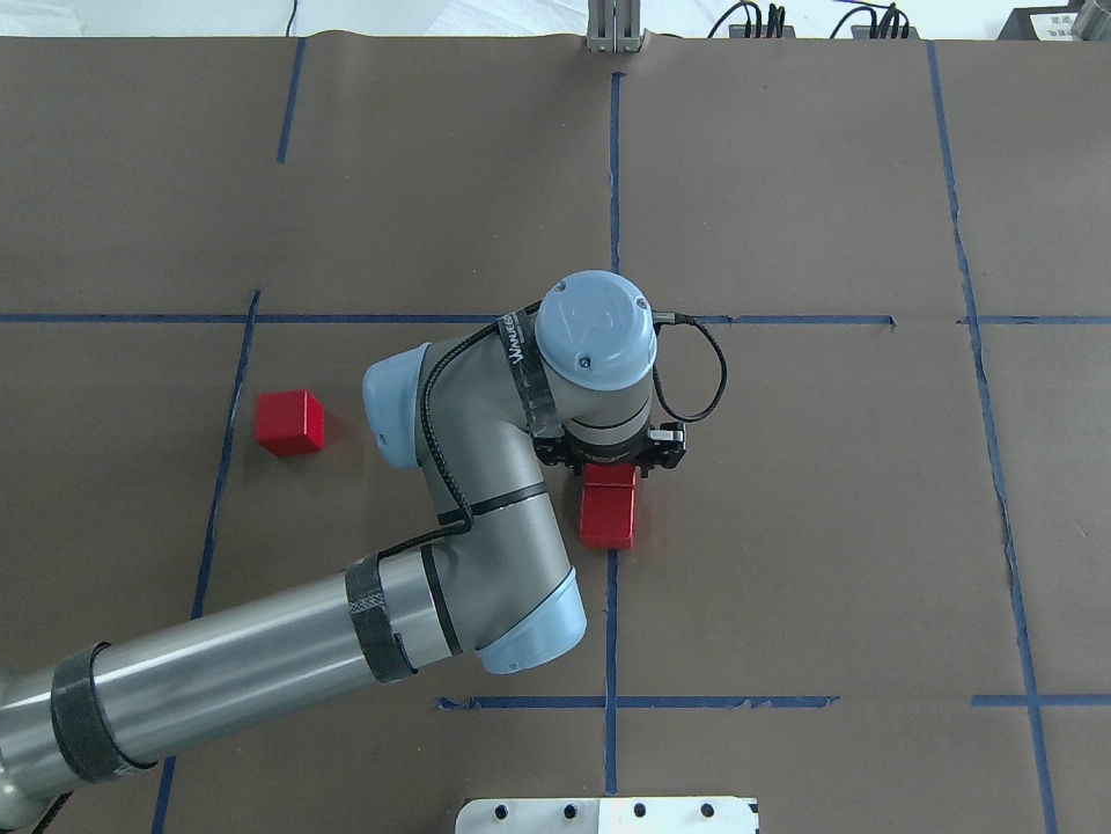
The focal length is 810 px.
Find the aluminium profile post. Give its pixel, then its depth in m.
(613, 26), 0.993 m
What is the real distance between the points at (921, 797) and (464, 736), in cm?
41.9
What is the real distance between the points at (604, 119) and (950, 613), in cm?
68.2
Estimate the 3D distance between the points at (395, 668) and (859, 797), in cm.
45.8
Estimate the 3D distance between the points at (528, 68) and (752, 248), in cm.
37.7
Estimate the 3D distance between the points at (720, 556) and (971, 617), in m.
0.250
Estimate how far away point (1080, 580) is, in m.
0.798
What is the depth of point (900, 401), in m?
0.865
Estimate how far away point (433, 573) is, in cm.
50.9
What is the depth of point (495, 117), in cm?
98.9
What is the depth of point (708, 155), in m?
0.976
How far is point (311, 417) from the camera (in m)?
0.814
